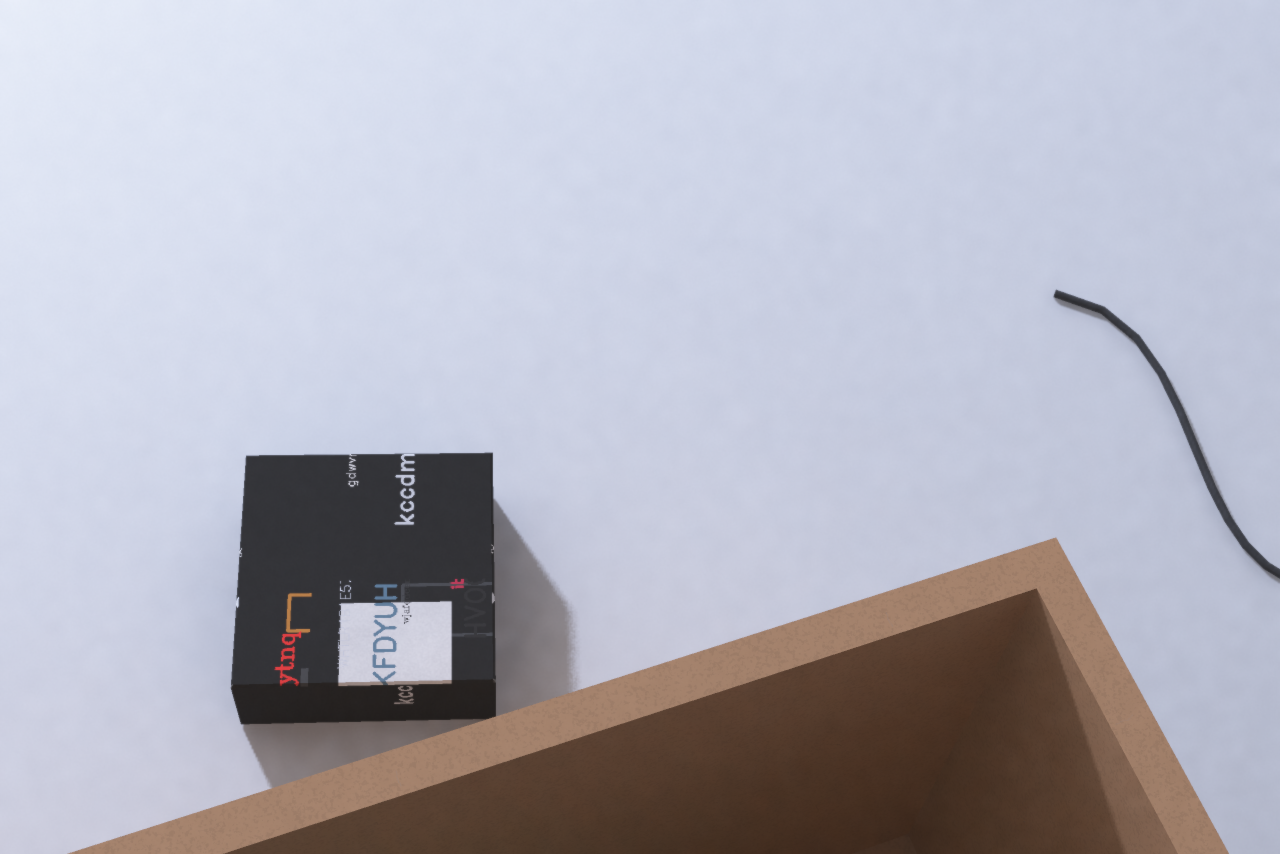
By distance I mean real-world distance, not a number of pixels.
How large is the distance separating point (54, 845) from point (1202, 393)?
42.0 centimetres

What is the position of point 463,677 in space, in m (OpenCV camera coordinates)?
(-0.054, 0.076, 0.585)

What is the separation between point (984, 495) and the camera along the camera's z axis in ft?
2.184

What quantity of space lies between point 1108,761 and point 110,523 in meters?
0.348

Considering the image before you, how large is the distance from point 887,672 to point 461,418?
9.66 inches

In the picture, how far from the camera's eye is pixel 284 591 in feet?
1.958

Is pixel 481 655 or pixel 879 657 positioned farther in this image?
pixel 481 655

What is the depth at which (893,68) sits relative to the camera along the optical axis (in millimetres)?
768

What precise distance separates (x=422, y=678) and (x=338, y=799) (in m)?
0.169

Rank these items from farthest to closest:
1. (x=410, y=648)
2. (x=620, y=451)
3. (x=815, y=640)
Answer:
(x=620, y=451)
(x=410, y=648)
(x=815, y=640)

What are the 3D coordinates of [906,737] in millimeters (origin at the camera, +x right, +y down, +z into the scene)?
(71, 83, 514)

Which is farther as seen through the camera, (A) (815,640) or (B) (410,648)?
(B) (410,648)

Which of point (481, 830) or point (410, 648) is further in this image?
point (410, 648)

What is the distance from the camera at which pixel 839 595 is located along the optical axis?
2.105 feet

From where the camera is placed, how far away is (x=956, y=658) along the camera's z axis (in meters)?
0.475

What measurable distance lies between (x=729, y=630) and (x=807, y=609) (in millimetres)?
28

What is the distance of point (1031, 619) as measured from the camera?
1.516ft

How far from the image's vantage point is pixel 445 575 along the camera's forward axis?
0.603 meters

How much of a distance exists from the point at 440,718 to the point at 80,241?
231mm

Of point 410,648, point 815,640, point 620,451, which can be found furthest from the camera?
point 620,451

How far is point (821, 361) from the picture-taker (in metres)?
0.691

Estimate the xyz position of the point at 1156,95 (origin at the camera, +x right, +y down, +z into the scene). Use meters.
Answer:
(0.207, -0.133, 0.770)

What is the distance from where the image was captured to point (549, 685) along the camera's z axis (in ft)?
2.027
